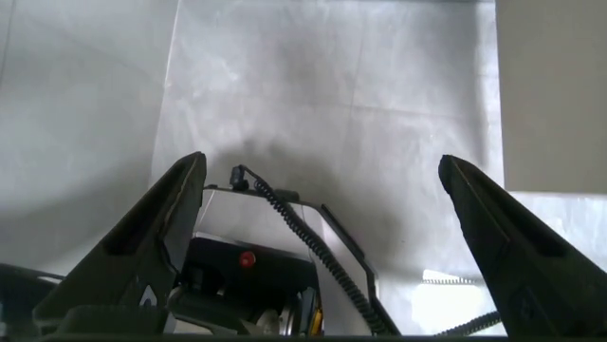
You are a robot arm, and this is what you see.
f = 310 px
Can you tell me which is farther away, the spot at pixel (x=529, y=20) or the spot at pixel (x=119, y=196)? The spot at pixel (x=119, y=196)
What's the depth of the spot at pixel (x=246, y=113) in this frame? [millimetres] Approx. 887 millimetres
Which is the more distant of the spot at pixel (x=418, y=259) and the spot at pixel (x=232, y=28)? The spot at pixel (x=232, y=28)
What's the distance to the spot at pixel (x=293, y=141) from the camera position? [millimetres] Approx. 839 millimetres
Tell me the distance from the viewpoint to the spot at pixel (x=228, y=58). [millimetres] Approx. 904 millimetres
